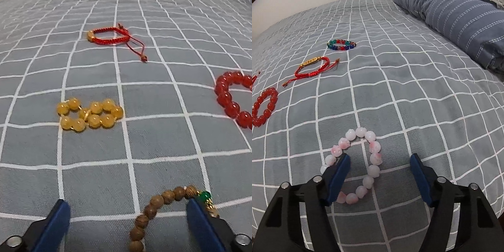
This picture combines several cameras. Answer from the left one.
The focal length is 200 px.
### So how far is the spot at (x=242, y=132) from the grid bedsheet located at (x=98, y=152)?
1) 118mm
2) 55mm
1)

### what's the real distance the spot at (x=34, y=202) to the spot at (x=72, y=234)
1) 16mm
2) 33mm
2)

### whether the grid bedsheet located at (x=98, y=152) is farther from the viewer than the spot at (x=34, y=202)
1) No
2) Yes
2)

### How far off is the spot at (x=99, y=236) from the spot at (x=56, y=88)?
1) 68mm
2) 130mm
2)

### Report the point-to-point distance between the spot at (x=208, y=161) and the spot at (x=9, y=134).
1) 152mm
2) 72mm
1)

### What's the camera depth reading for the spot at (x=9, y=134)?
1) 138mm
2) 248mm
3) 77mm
1)

